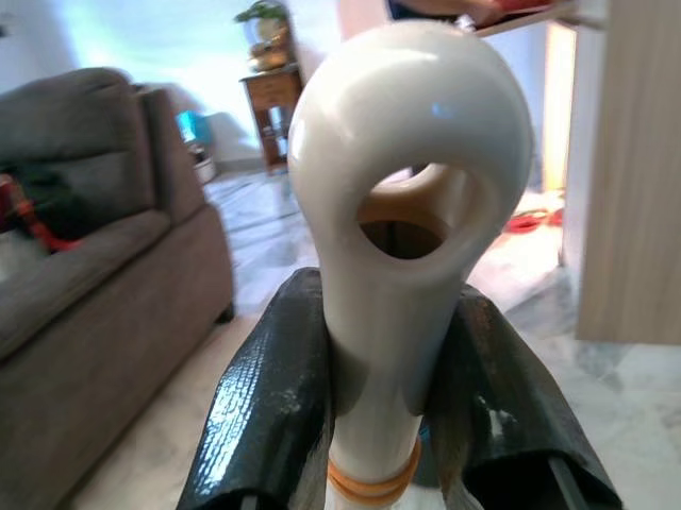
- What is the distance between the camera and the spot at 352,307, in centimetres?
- 6.4 cm
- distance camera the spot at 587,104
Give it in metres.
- 1.033 m
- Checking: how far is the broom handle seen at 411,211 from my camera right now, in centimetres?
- 6.8 cm
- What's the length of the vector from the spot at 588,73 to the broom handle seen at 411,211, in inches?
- 47.3 in
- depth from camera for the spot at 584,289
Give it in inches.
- 44.4 in
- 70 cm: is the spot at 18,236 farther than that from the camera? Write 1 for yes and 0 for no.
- 1
